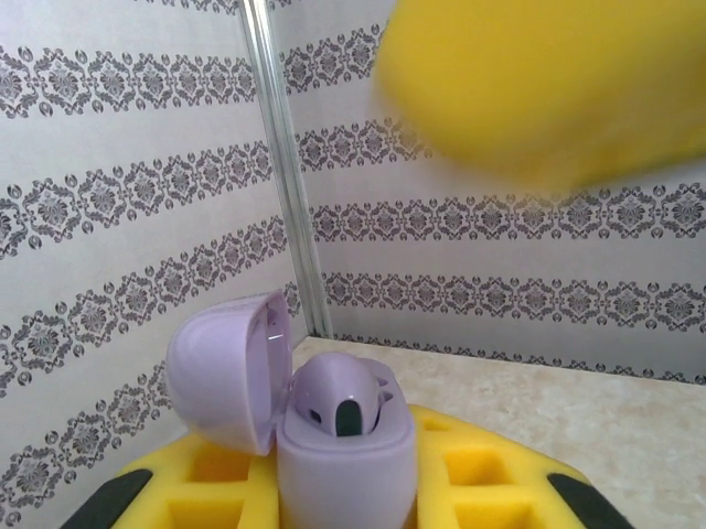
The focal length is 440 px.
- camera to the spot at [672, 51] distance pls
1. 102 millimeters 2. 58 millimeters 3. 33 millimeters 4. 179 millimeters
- 3
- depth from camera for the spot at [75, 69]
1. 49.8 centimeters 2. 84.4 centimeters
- 1
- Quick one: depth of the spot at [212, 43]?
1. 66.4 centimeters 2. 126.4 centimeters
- 1
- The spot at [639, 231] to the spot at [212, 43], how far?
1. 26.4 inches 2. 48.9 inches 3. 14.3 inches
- 1
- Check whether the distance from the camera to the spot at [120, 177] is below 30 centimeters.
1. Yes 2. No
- 2
